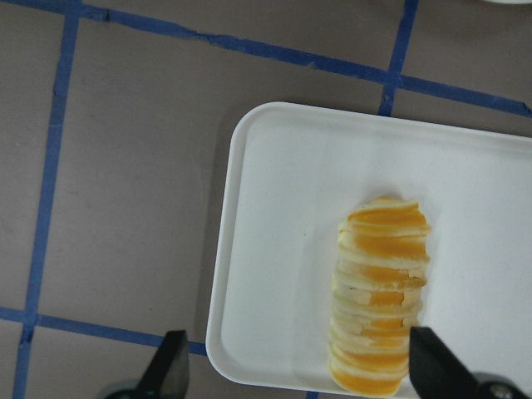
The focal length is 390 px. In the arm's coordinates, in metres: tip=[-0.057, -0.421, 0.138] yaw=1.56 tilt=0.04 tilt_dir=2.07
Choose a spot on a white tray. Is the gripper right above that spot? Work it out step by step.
White tray: pixel (305, 164)
Where the gripper would land: (277, 256)
Offset right in the image ≈ 0.022 m
Offset up in the image ≈ 0.071 m
Image right, in the arm's axes = (cos(yaw), sin(yaw)) = (cos(1.56), sin(1.56)) = (0.011, 1.000)
Image up, in the arm's axes = (-sin(yaw), cos(yaw)) = (-1.000, 0.011)
Move = offset right * image right + offset up * image up = 0.022 * (0.011, 1.000) + 0.071 * (-1.000, 0.011) = (-0.071, 0.023) m
Goal = tip + move = (-0.057, -0.421) + (-0.071, 0.023) = (-0.128, -0.398) m
Length of the move = sqrt((-0.071)^2 + 0.023^2) = 0.075 m
Lined up (within 0.02 m)? 0.075 >= 0.02, so no
